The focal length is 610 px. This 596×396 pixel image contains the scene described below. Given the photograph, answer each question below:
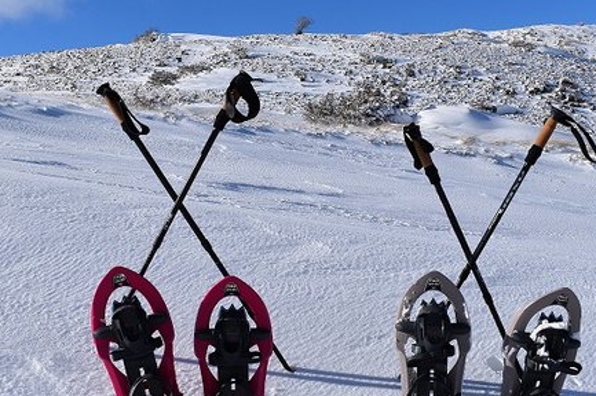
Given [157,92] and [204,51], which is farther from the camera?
[204,51]

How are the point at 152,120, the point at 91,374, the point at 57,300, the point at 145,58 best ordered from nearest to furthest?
the point at 91,374
the point at 57,300
the point at 152,120
the point at 145,58

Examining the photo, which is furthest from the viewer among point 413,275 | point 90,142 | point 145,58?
point 145,58

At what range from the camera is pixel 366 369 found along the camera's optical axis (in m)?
2.95

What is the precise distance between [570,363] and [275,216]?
9.31 ft

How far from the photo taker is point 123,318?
2371mm

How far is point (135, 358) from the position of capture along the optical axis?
2.39 meters

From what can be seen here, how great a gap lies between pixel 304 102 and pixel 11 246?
13416 millimetres

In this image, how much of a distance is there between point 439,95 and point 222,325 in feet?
60.4

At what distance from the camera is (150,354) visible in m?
2.40

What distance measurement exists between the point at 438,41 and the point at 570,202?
2069cm

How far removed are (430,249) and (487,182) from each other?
230 inches

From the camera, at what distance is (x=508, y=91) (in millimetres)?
20898

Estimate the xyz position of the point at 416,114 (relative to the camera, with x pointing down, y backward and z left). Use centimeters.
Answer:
(-228, -1674, -323)

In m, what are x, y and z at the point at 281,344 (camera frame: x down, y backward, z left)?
(0.74, -3.08, 0.08)

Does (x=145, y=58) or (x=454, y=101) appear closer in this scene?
(x=454, y=101)

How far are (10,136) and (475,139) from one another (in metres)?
9.43

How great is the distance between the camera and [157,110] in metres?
12.3

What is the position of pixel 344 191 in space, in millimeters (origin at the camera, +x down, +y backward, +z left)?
(-80, -7652, -584)

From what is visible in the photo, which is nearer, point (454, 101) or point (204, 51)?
point (454, 101)

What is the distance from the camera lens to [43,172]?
615 cm

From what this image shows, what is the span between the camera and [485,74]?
23.1 metres

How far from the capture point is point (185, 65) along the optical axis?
23184 millimetres
